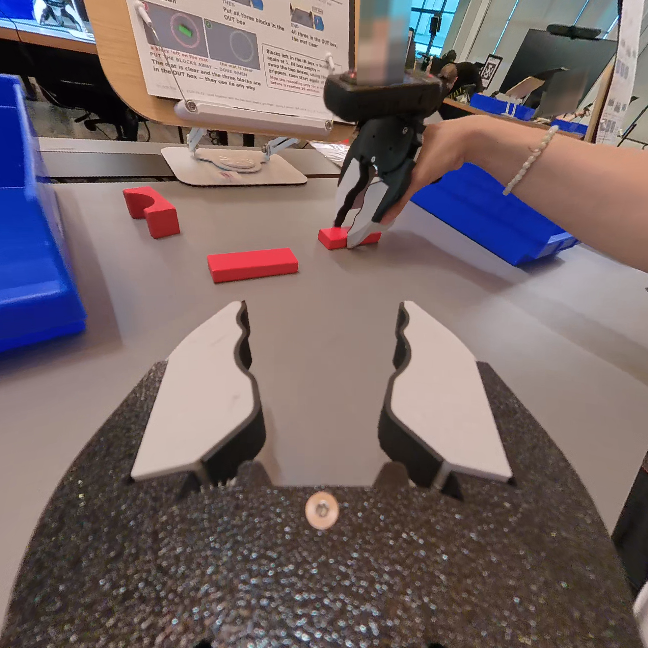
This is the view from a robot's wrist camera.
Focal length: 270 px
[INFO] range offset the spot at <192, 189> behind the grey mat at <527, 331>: 0.090 m
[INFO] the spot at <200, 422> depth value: 0.069 m
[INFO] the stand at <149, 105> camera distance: 0.309 m
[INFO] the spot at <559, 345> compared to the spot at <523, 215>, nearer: the spot at <559, 345>
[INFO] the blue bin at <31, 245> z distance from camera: 0.255 m
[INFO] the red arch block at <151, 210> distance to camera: 0.287 m
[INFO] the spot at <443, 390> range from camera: 0.078 m
